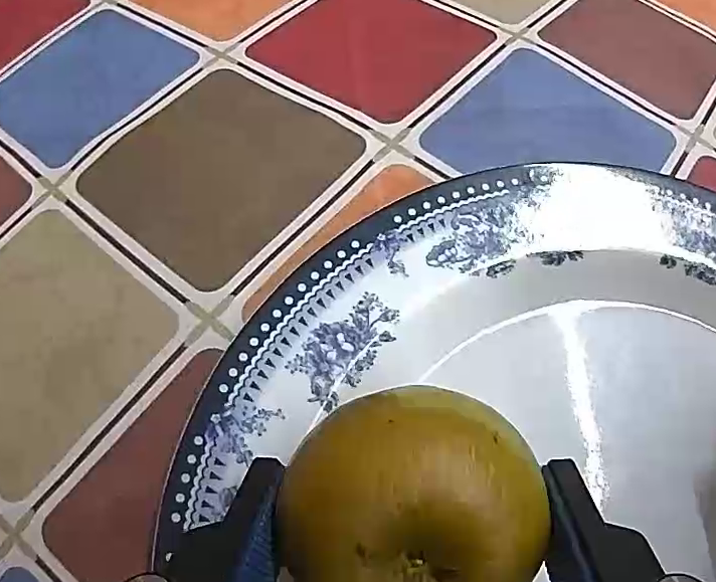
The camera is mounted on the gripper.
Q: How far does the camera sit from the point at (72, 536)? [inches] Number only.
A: 5.1
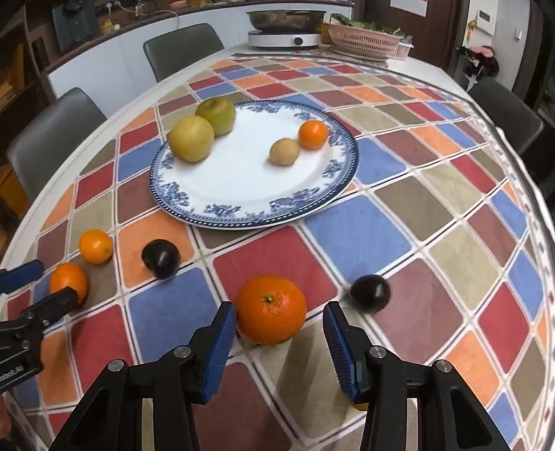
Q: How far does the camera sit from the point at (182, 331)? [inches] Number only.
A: 5.4
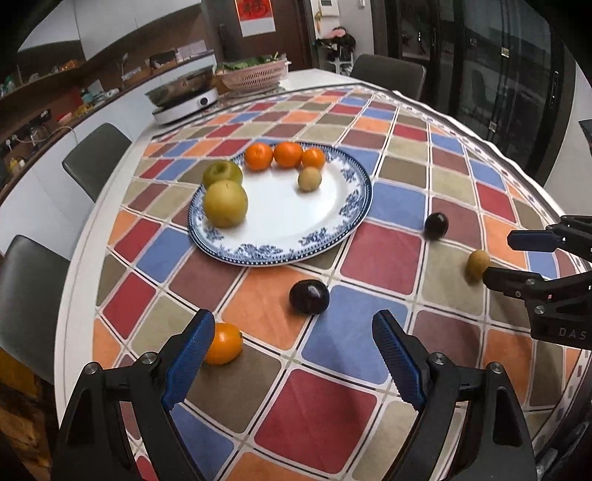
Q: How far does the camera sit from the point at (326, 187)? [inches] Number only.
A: 10.2
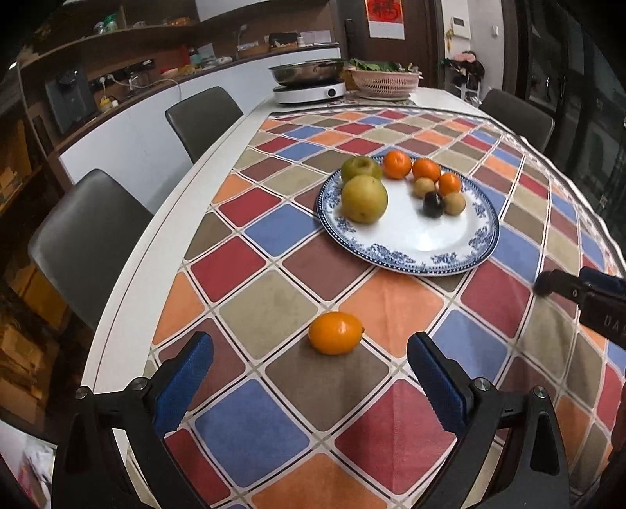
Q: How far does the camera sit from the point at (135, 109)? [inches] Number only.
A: 25.9
